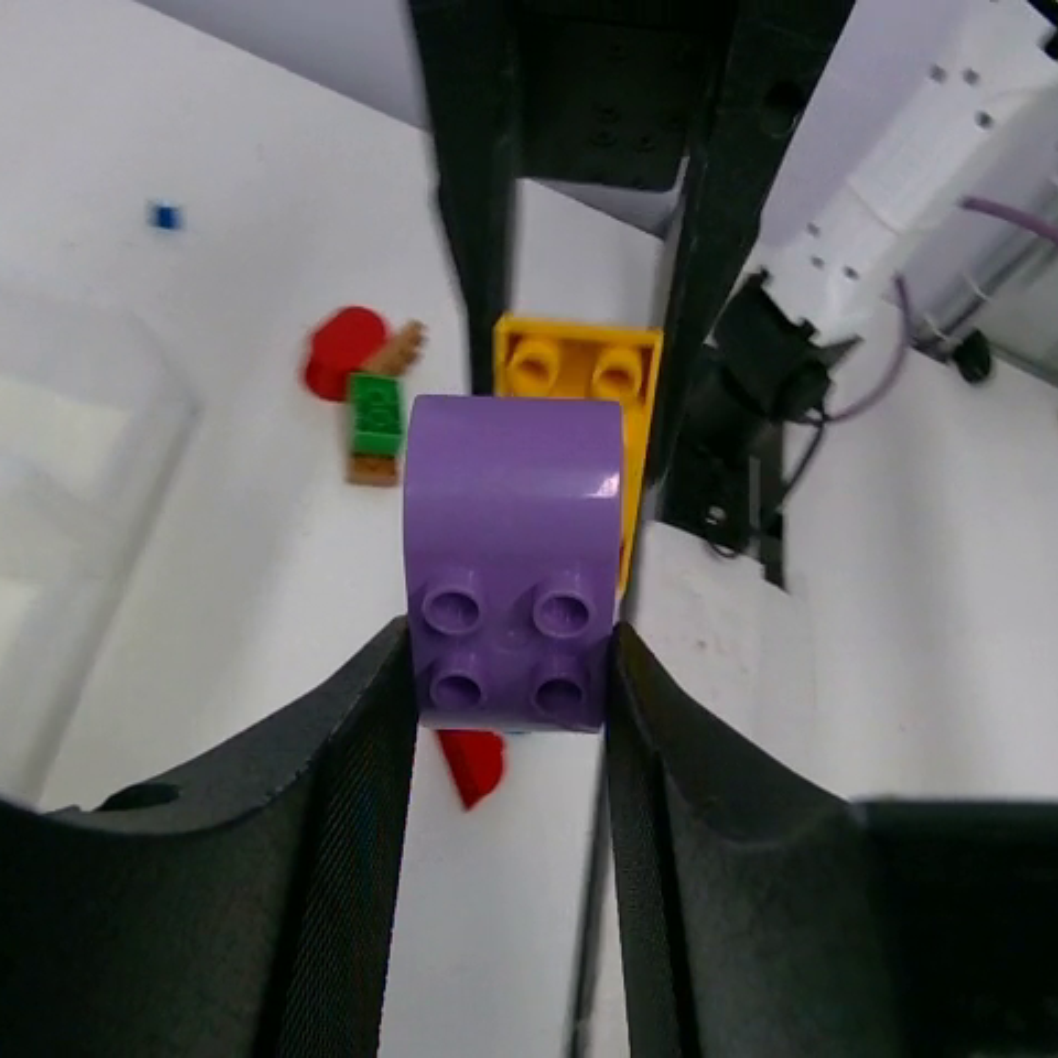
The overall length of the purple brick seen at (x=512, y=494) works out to 5.4 centimeters.
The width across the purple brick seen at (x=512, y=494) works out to 3.1 centimeters.
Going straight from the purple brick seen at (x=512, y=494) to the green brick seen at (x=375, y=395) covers 42.9 centimeters.
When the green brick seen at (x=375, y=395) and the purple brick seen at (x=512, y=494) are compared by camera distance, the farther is the green brick.
